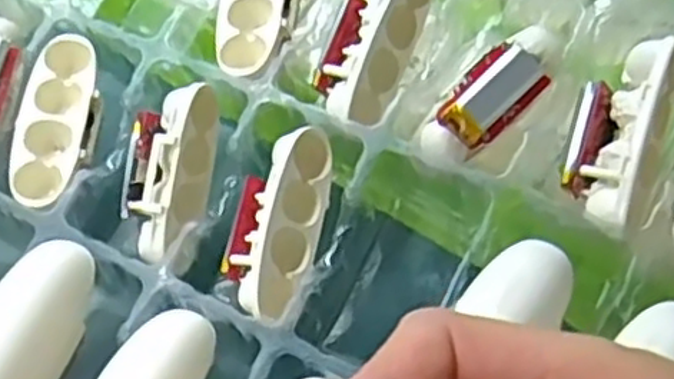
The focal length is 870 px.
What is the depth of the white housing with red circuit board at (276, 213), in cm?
28.5
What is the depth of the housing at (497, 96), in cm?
28.3
